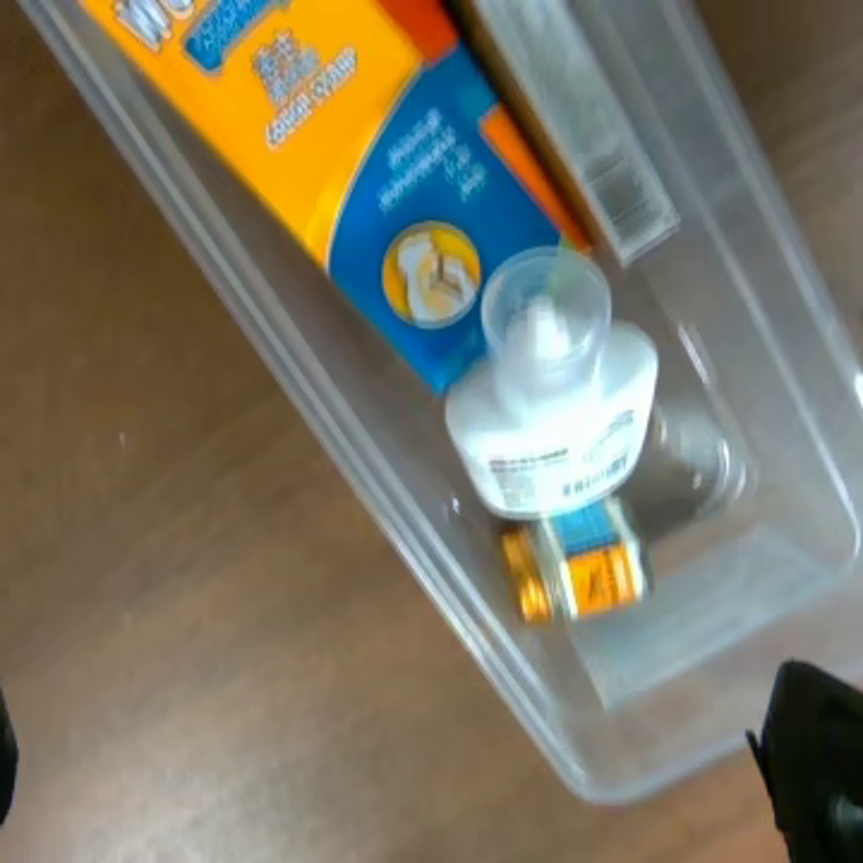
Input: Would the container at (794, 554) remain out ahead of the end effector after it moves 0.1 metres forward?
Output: yes
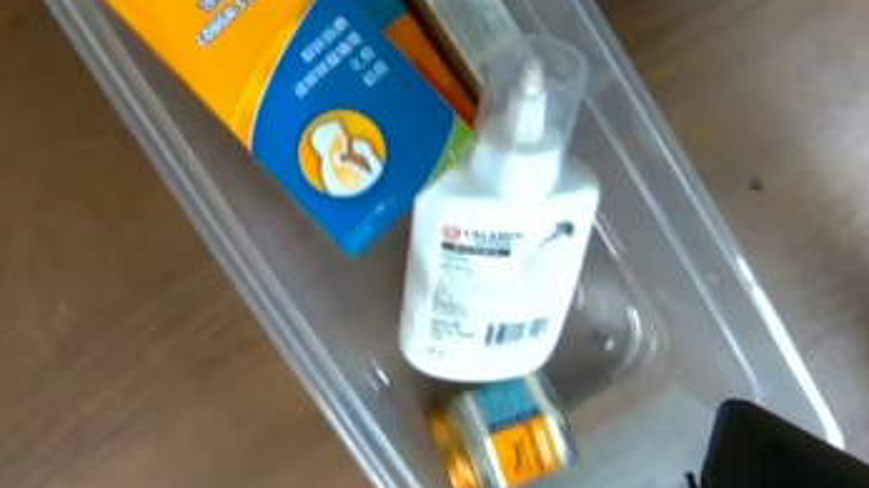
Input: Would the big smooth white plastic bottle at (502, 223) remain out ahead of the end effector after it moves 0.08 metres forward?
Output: yes
